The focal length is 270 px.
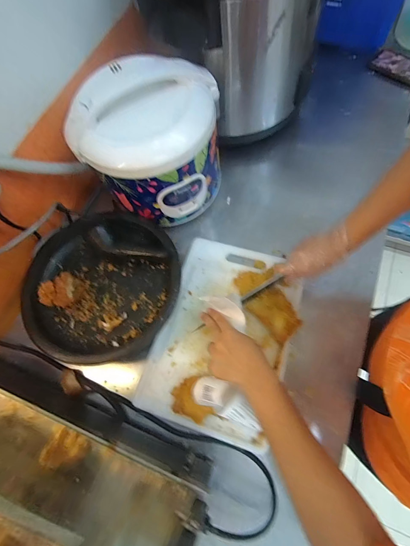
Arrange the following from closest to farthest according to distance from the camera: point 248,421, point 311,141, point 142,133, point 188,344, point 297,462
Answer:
point 297,462
point 248,421
point 142,133
point 188,344
point 311,141

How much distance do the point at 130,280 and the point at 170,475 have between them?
323mm

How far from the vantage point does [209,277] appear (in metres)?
0.55

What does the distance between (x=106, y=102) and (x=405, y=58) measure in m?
0.80

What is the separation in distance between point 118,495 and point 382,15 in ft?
3.83

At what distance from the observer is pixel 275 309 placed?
491 millimetres

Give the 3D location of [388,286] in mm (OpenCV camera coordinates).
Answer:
(912, 67, 1277)

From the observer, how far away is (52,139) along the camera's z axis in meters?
0.52

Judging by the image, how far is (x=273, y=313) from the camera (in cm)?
48.9

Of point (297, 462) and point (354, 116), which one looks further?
point (354, 116)

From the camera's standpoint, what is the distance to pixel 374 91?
67.2 centimetres

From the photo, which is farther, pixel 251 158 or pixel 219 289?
pixel 251 158

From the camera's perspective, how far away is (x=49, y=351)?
482 millimetres

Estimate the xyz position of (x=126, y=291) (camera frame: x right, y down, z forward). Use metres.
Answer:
(-0.150, 0.035, 0.533)

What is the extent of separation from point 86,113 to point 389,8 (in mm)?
873

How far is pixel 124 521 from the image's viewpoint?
0.30m

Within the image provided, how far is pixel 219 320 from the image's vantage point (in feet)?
1.50

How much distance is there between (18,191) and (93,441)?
43.0cm

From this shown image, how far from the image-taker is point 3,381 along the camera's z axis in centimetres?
50.5

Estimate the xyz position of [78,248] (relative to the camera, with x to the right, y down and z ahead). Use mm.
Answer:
(-257, -51, 569)

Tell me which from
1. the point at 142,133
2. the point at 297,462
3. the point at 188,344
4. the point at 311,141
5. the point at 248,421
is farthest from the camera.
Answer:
the point at 311,141

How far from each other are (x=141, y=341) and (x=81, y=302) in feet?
0.49

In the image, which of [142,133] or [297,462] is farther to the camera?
[142,133]
